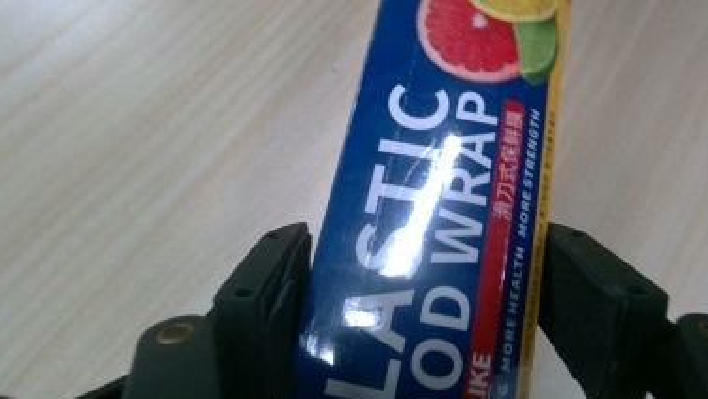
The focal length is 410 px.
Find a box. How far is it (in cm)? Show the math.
Position in the image: (413, 351)
Edges: (327, 215), (542, 238)
Span in pixels = √((542 - 327)² + (238 - 215)²) = 216 px
Physical span ≈ 4.3 cm
Distance = focal length · physical span / span in pixels = 410 · 4.3 / 216 = 8.2 cm
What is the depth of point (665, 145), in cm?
16.0
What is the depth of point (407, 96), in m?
0.084
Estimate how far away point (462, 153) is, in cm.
8.2
